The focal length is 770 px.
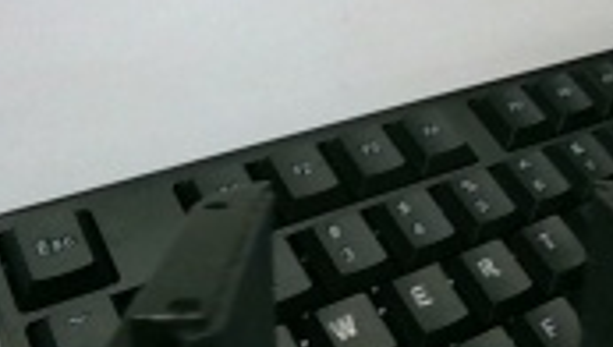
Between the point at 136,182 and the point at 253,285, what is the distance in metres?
0.091

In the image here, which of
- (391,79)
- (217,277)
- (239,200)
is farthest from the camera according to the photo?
(391,79)

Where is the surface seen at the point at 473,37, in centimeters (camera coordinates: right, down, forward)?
(5.8, -4.7, 26.4)

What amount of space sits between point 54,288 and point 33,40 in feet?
0.322

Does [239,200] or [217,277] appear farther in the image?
[239,200]

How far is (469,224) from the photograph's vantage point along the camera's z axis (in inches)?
7.07

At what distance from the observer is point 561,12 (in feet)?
0.935

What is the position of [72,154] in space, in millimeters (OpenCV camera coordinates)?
(-59, -5, 201)

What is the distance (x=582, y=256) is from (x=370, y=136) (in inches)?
2.31

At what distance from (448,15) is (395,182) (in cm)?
10.6

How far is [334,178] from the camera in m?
0.179

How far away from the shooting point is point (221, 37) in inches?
9.50

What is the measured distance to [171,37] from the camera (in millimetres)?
238

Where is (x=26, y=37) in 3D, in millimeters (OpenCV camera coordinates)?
(-79, -39, 227)

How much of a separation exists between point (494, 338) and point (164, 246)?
0.072m

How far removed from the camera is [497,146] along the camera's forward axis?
202mm

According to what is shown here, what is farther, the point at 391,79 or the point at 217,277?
the point at 391,79

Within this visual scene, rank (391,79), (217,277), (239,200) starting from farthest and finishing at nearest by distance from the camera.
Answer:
(391,79) > (239,200) > (217,277)

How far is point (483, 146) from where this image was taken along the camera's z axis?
20.1cm

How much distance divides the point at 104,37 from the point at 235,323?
0.567 feet

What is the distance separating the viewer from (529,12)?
281 mm

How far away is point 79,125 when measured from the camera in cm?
20.8
